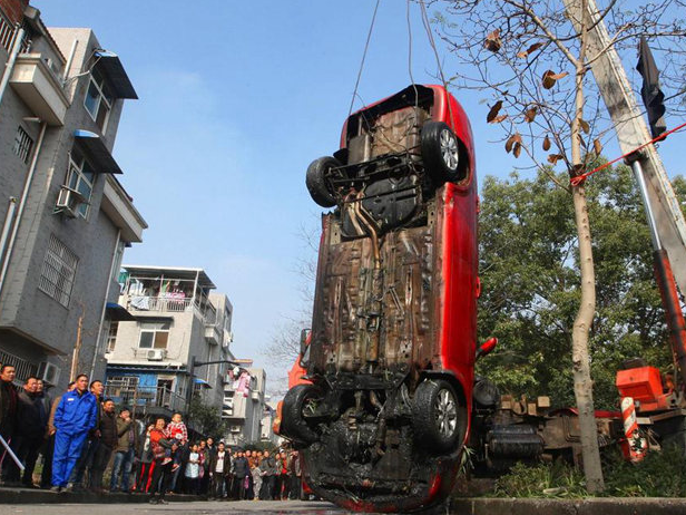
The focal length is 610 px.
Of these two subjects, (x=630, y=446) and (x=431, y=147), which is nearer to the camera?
(x=431, y=147)

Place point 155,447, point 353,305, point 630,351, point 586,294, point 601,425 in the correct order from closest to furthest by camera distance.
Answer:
point 586,294 → point 353,305 → point 601,425 → point 155,447 → point 630,351

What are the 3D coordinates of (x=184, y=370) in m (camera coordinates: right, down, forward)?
(-10.59, 7.57, 41.14)

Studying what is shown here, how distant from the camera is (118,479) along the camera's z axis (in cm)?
1224

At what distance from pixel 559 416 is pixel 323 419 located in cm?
430

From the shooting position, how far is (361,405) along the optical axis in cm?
711

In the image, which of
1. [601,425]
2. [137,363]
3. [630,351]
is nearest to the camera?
[601,425]

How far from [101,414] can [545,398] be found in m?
7.66

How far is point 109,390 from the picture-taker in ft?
128

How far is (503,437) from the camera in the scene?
8008 millimetres

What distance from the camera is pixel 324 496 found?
689 cm

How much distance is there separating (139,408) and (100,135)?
867 inches

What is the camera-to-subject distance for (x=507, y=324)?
19.2 m

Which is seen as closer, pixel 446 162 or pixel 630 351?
pixel 446 162

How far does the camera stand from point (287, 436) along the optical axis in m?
7.22

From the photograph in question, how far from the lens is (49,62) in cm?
1657

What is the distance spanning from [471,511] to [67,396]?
6.07 meters

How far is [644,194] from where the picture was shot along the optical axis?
10.3 metres

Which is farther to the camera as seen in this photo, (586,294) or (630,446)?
(630,446)

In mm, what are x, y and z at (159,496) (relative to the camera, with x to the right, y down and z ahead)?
(-3727, 4872, 12516)

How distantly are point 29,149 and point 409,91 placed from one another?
11.6 metres

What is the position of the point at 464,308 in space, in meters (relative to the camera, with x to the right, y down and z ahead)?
(1.52, 0.63, 7.54)

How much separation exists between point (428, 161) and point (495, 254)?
14.2 meters
